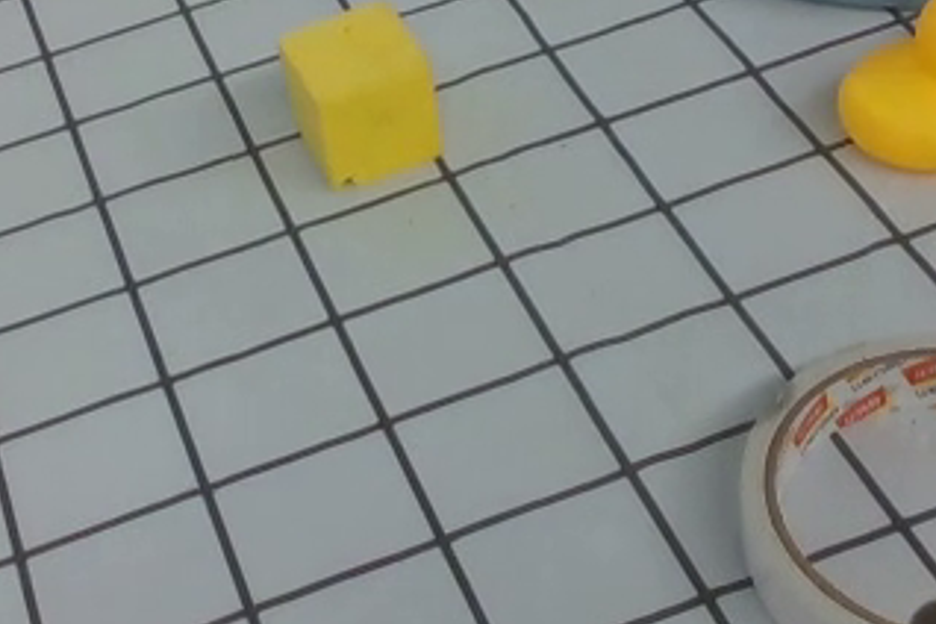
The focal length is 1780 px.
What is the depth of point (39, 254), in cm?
51.4
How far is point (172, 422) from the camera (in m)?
0.46
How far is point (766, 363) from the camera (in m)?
0.44
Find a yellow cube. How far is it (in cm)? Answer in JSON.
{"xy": [360, 78], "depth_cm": 49.3}
